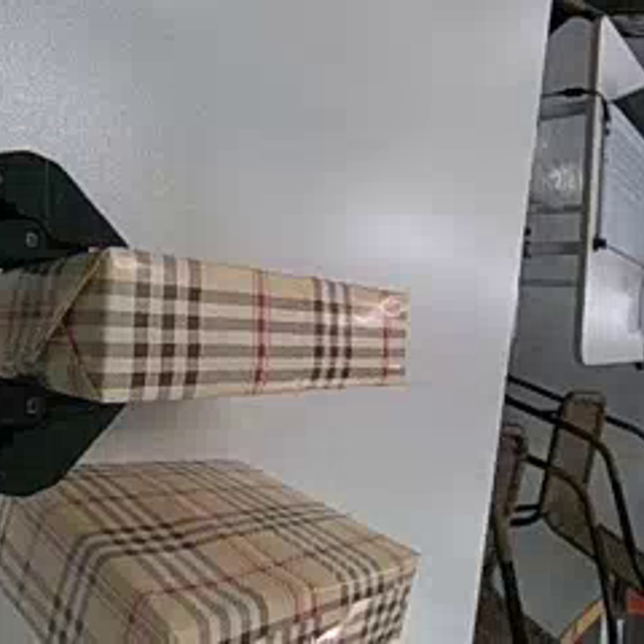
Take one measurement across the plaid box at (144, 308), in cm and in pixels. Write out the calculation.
True span ≈ 3.0 cm
Edges: (144, 253), (144, 401)
Span in the image = 401 - 253 = 148 px
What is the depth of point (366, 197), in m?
0.338
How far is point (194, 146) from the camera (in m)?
0.246
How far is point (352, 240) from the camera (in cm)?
33.0
